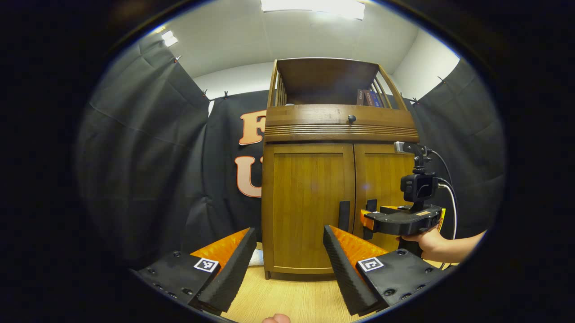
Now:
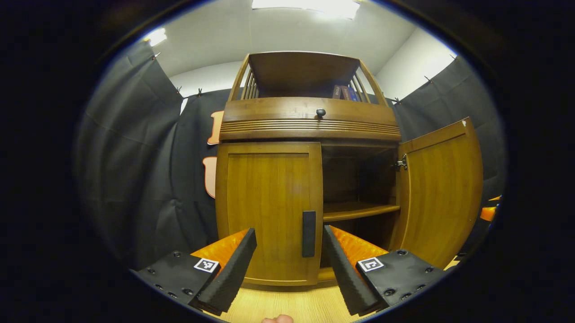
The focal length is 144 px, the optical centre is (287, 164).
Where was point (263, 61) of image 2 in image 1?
[290, 67]
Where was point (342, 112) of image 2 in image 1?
[369, 118]
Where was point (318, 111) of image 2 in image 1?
[349, 117]
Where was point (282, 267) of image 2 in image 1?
[316, 254]
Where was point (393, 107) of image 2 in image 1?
[412, 109]
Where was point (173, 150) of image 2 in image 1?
[204, 151]
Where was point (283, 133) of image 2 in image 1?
[320, 136]
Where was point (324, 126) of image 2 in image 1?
[354, 130]
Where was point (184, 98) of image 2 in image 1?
[210, 100]
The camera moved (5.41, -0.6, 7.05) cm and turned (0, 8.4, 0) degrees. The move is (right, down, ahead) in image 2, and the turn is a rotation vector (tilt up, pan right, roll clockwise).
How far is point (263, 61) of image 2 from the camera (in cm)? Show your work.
In image 1: (290, 67)
Lens distortion: too large to triangulate
Depth ≈ 60.7 cm
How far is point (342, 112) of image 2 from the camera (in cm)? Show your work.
In image 1: (369, 118)
Lens distortion: too large to triangulate
Depth ≈ 39.5 cm
